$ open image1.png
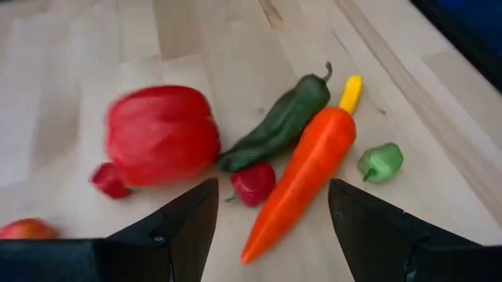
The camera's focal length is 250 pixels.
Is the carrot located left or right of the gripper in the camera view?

right

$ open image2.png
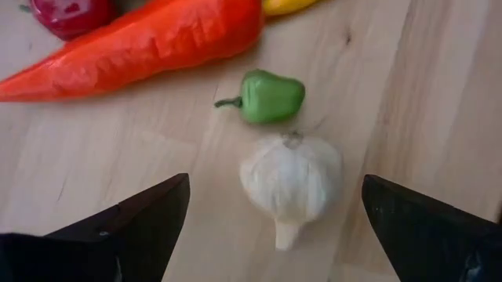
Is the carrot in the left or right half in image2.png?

left

